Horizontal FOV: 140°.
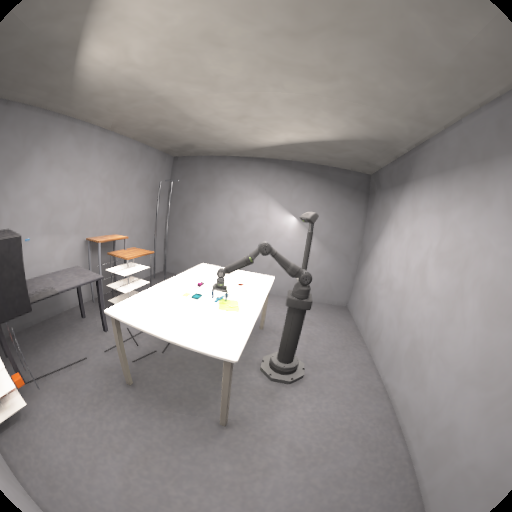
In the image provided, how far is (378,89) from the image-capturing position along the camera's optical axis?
1.01 meters

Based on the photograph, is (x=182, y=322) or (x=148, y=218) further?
(x=148, y=218)

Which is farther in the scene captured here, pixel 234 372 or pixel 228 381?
pixel 234 372

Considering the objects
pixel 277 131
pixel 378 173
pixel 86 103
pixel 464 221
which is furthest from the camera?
pixel 378 173

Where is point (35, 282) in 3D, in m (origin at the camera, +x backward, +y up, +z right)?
(-1.229, -0.263, -2.189)

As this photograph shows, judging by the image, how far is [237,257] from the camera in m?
4.08

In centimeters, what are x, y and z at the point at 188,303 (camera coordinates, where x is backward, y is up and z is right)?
(-154.7, -37.1, -52.7)

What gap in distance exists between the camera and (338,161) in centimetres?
305.7

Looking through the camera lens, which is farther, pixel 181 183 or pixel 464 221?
pixel 181 183

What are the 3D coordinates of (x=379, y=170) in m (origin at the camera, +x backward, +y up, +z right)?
(-2.865, 1.426, 2.060)

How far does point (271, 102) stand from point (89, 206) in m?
2.70

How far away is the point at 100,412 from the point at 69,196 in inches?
98.45

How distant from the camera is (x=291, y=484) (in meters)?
0.71

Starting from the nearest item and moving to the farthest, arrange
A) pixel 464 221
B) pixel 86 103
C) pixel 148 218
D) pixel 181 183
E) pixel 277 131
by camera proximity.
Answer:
1. pixel 464 221
2. pixel 86 103
3. pixel 277 131
4. pixel 148 218
5. pixel 181 183

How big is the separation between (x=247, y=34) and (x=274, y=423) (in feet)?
8.71

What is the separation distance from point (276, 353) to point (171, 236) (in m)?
3.42

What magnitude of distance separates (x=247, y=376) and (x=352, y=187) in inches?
136.41

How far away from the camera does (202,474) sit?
73.8 cm

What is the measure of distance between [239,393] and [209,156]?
4.04 meters

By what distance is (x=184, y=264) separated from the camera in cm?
435.6

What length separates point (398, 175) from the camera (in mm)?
2163

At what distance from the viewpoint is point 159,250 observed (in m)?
4.25

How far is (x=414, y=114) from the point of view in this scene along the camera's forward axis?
111.1 cm
